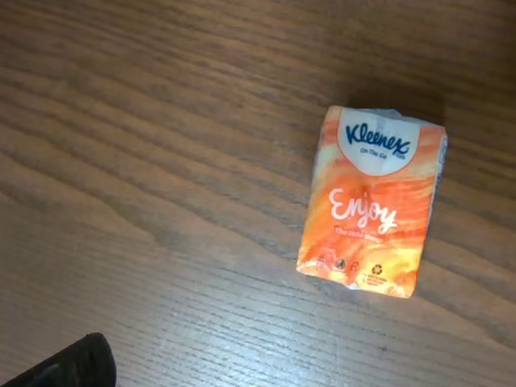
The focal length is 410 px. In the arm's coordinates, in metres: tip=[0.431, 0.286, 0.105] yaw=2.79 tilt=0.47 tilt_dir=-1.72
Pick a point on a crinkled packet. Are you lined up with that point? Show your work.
Crinkled packet: at (382, 148)
Going straight down, the gripper lands at: (336, 290)
Gap right in the image ≈ 0.020 m
Gap up in the image ≈ 0.065 m
Image right, in the arm's axes = (cos(yaw), sin(yaw)) = (cos(2.79), sin(2.79)) = (-0.939, 0.344)
Image up, in the arm's axes = (-sin(yaw), cos(yaw)) = (-0.344, -0.939)
Move = gap right × image right + gap up × image up = 0.020 × (-0.939, 0.344) + 0.065 × (-0.344, -0.939) = (-0.041, -0.054) m
Goal = tip + move = (0.431, 0.286) + (-0.041, -0.054) = (0.390, 0.232) m
Length of the move = √((-0.041)² + (-0.054)²) = 0.068 m
Lined up (within 0.02 m)? 0.068 ≥ 0.02, so no
